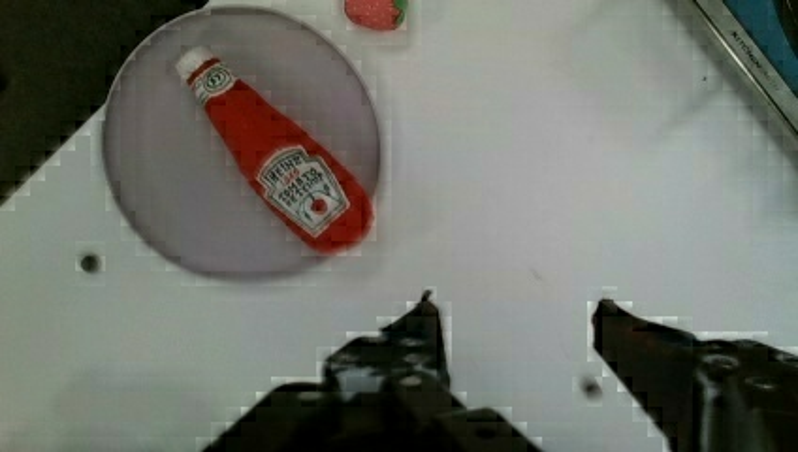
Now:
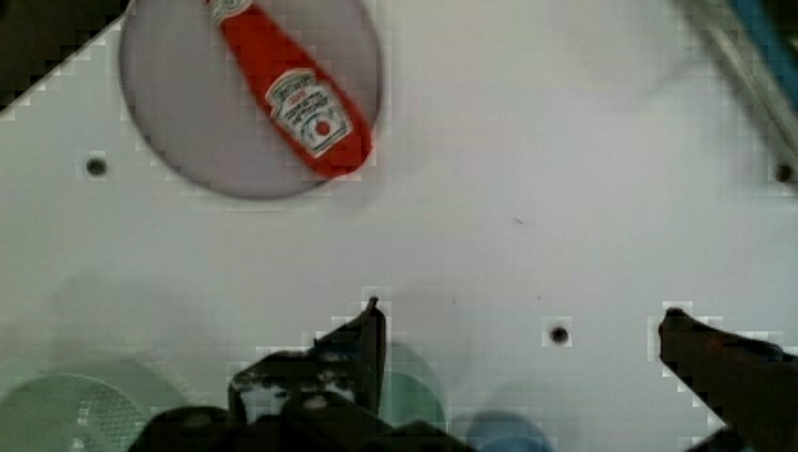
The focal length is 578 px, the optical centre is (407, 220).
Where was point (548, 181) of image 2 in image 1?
[531, 85]
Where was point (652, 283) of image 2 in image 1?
[648, 184]
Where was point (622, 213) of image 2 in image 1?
[611, 113]
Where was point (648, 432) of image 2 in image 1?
hidden
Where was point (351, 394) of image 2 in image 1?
on the gripper
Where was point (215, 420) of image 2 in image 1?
on the gripper
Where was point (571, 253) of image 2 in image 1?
[561, 160]
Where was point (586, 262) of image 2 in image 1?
[578, 168]
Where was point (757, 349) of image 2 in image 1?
on the gripper
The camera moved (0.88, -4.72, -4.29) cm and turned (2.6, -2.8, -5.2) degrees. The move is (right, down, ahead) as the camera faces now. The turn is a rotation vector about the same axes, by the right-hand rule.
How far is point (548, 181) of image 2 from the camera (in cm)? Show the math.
In image 1: (531, 85)
Lens distortion: small
With the camera's turn undone = (531, 85) rotated by (-2.6, 2.8, 5.2) degrees = (570, 124)
Parallax in y = 124 - 181 = -57 px
Pixels from centre = 124 - 220 = -96 px
Depth = (focal length × move down - pixels from centre × move ahead) / parallax = (578 × (-4.72) - (-96) × (-4.29)) / (-57) = (-2728.16 - 411.84) / (-57) = -3140 / (-57) = 55.1 cm
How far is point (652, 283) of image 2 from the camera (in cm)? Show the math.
In image 1: (648, 184)
Lens distortion: small
With the camera's turn undone = (648, 184) rotated by (-2.6, 2.8, 5.2) degrees = (683, 233)
Parallax in y = 233 - 283 = -50 px
Pixels from centre = 233 - 220 = 13 px
Depth = (focal length × move down - pixels from centre × move ahead) / parallax = (578 × (-4.72) - 13 × (-4.29)) / (-50) = (-2728.16 - (-55.77)) / (-50) = -2672.39 / (-50) = 53.4 cm
